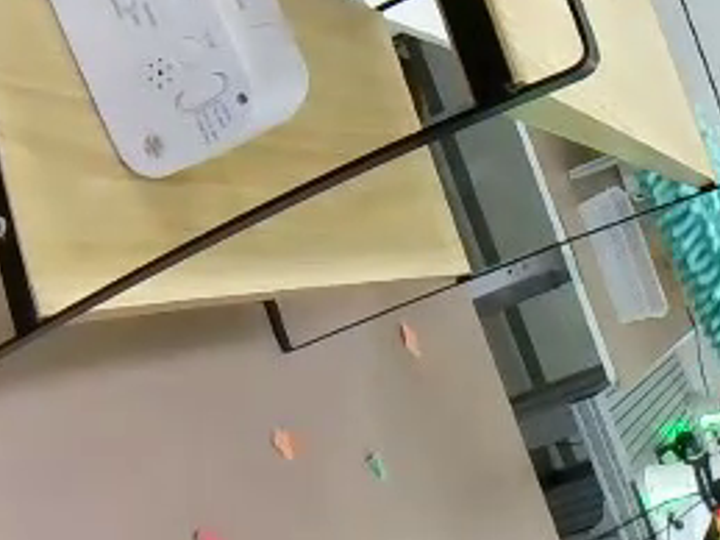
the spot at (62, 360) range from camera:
556 millimetres
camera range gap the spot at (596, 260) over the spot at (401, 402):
1166 millimetres
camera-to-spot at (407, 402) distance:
899 millimetres
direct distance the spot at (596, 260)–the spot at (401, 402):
1258 millimetres
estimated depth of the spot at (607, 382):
1970 millimetres
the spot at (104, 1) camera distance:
363 millimetres
